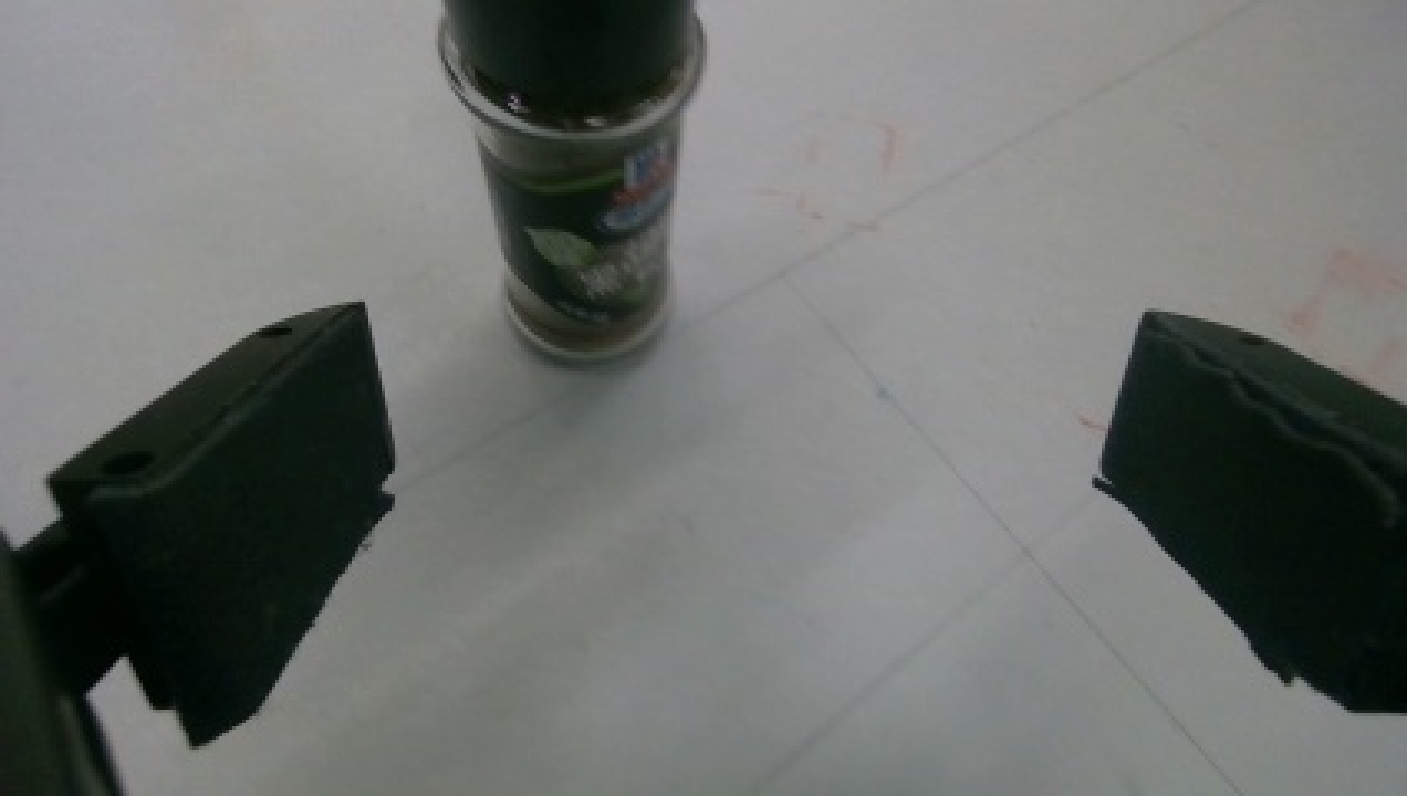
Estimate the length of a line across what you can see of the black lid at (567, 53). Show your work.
True size: about 3.3 cm
Edges: (462, 53), (685, 53)
Size in the image = 685 - 462 = 223 px
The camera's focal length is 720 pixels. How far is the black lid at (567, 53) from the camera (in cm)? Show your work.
Depth = focal length * true size / size in the image = 720 * 3.3 / 223 = 10.7 cm
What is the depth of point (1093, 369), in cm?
18.9
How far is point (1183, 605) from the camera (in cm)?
16.4
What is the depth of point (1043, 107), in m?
0.233
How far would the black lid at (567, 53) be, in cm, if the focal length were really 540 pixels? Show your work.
Depth = focal length * true size / size in the image = 540 * 3.3 / 223 = 8.0 cm
